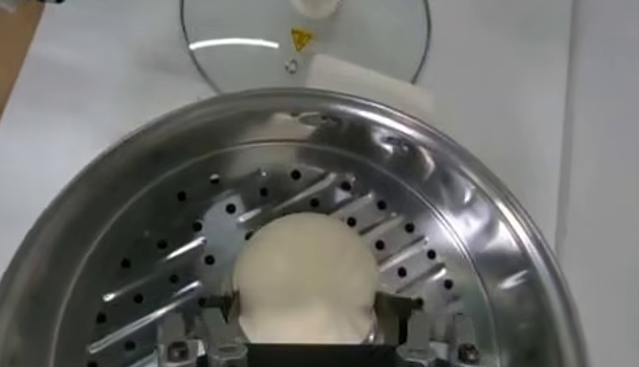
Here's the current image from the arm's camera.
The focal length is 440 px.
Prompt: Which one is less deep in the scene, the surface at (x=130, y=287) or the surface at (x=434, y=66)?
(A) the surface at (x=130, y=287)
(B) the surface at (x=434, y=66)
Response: (A)

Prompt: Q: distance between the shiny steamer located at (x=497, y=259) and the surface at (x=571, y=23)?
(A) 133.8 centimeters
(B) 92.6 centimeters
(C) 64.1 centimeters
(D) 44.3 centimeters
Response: (D)

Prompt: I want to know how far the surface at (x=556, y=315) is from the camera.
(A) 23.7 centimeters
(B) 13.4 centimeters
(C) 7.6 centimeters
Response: (A)

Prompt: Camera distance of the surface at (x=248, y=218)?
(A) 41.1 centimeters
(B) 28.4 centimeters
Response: (B)

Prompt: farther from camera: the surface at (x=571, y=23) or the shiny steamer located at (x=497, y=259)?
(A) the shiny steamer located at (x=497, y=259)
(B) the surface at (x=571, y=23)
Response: (B)

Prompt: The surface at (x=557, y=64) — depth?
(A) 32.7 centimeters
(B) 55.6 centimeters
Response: (B)

